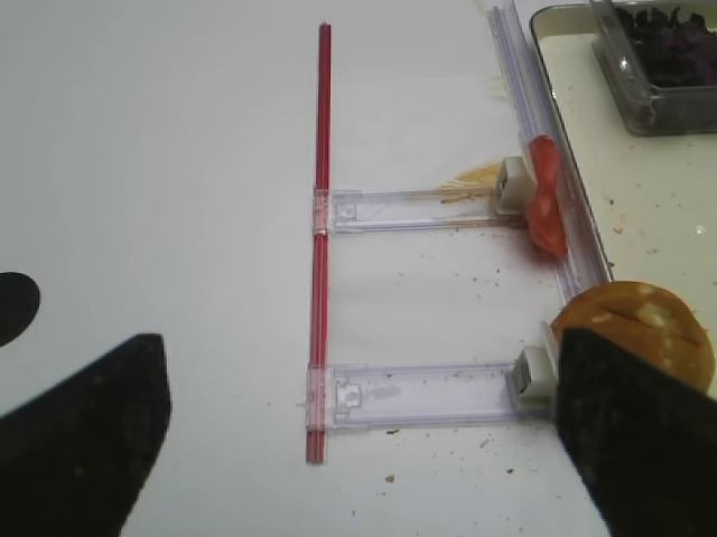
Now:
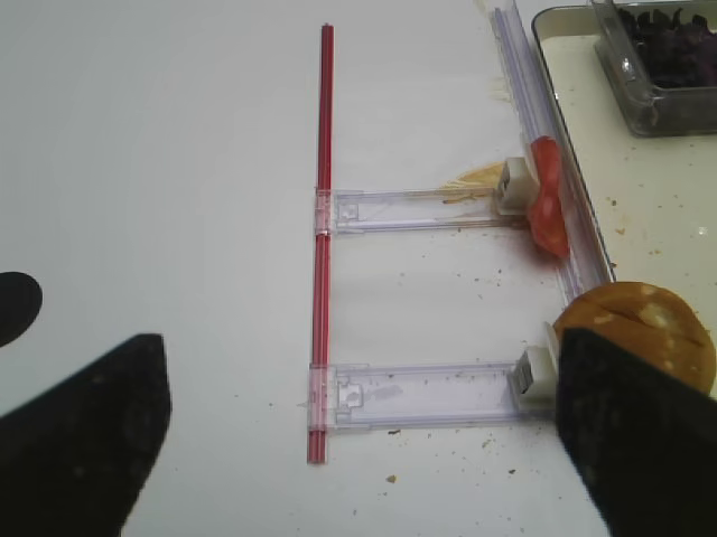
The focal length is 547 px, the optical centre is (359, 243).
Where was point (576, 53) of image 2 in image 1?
[574, 52]
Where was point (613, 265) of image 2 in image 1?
[611, 265]
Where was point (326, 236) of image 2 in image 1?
[324, 236]
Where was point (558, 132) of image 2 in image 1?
[556, 131]
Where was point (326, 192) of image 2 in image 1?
[324, 192]
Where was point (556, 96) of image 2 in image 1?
[553, 95]
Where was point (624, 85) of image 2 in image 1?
[622, 84]
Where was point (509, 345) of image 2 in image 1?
[507, 344]
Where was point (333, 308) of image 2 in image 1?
[331, 308]
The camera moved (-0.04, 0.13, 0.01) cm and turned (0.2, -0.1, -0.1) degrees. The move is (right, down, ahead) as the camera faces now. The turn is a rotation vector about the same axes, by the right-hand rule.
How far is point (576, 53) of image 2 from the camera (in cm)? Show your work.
Match in image 1: (574, 52)
Lens distortion: small
Corrected for the turn = (574, 52) rotated by (-0.2, 0.1, 0.1) degrees = (575, 54)
Shift in x = 575 - 576 = -1 px, too small to triangulate
Depth by eye ≈ 49.1 cm
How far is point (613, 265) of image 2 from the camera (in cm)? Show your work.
Match in image 1: (611, 265)
Lens distortion: small
Corrected for the turn = (611, 265) rotated by (-0.2, 0.1, 0.1) degrees = (612, 267)
Shift in y = 267 - 265 = 2 px, too small to triangulate
Depth by eye ≈ 37.2 cm
